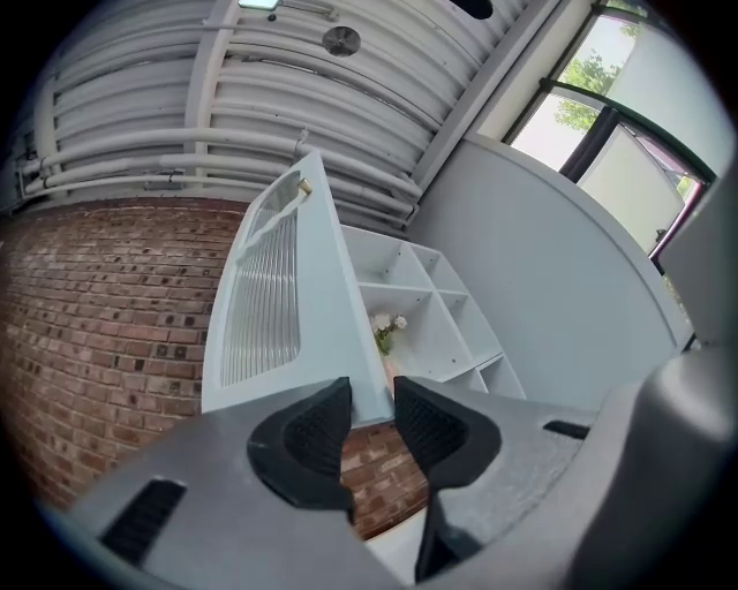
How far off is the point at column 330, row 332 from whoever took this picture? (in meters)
It's roughly 0.133 m from the lens.
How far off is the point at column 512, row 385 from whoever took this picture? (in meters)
It's roughly 0.584 m from the lens.
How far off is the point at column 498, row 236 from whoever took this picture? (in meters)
It's roughly 0.950 m from the lens.
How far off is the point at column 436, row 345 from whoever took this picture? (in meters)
It's roughly 0.644 m from the lens.
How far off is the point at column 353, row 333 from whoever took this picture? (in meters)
It's roughly 0.126 m from the lens.
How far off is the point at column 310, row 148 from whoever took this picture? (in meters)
It's roughly 0.861 m from the lens.
